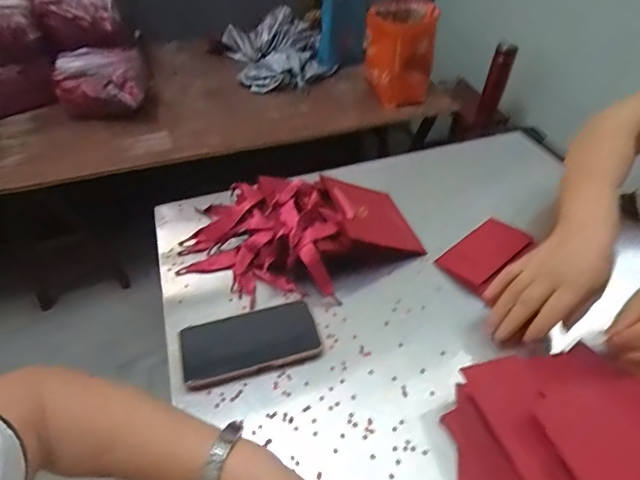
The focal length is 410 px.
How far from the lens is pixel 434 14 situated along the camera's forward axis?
1376 mm

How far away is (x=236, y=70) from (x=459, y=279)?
1432 mm

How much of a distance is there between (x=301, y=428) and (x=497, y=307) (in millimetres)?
265

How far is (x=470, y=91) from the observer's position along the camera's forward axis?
1.474m

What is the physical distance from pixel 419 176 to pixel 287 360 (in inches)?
16.94

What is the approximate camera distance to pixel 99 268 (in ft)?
5.200

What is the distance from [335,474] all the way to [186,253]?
352 millimetres

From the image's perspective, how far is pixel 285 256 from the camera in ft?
1.763

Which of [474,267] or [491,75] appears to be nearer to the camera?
[474,267]

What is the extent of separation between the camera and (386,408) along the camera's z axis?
44.3cm

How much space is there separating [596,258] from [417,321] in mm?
205

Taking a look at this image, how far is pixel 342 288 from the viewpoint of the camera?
1.908 feet

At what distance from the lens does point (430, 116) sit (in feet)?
5.142

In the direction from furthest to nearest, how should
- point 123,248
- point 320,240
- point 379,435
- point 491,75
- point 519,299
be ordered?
point 123,248
point 491,75
point 320,240
point 519,299
point 379,435

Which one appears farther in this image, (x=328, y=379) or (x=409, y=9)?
(x=409, y=9)

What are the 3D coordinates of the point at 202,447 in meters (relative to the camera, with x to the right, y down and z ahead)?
(-0.092, 0.162, 0.320)

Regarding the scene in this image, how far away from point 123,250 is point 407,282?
51.42 inches

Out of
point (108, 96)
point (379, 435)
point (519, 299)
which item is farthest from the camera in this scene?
point (108, 96)

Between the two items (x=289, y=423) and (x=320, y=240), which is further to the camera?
(x=320, y=240)

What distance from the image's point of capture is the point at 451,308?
20.99 inches

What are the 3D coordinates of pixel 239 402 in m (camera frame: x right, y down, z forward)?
(-0.088, 0.176, 0.445)

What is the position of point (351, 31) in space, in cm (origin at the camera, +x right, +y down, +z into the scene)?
(12.7, -86.3, 171.0)

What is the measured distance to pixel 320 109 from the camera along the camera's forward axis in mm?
1344
